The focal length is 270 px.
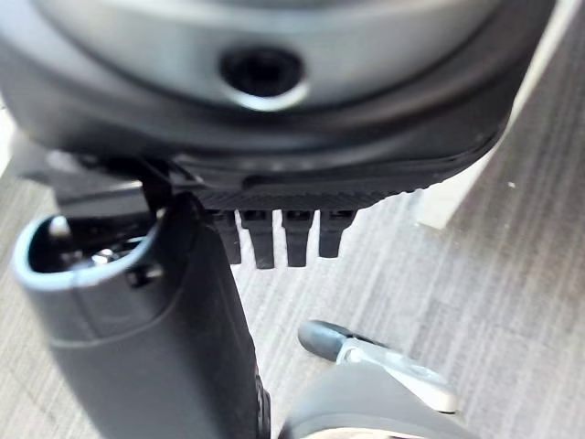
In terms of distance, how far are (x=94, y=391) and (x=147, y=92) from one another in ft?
0.195

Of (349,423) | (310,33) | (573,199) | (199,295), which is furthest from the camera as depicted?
(573,199)

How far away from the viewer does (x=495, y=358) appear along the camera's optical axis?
504mm

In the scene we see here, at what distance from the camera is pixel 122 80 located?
0.043 m

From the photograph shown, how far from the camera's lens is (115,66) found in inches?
1.66

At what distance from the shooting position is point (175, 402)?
2.40 inches

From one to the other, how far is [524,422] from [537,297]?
0.725 ft

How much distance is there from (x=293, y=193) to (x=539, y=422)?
678 millimetres

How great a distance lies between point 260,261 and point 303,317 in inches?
19.77

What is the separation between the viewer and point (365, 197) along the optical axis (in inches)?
3.38

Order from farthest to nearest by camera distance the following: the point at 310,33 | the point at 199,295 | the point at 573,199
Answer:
1. the point at 573,199
2. the point at 199,295
3. the point at 310,33

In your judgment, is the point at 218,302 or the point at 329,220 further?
the point at 329,220

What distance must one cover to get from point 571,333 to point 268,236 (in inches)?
24.64

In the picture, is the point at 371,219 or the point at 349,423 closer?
the point at 349,423

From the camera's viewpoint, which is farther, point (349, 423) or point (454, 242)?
point (454, 242)

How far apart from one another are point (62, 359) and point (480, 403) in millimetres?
661

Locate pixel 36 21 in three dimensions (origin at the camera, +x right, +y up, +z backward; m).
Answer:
(-0.035, 0.029, -0.036)

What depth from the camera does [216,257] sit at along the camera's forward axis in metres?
0.067

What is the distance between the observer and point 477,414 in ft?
1.644

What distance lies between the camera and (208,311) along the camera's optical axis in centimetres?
6.3

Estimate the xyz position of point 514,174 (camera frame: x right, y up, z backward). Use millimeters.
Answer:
(434, 110, -539)

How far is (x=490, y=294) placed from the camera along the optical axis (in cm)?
52.0

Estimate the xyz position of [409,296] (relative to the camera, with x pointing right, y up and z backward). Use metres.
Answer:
(0.239, -0.136, -0.561)
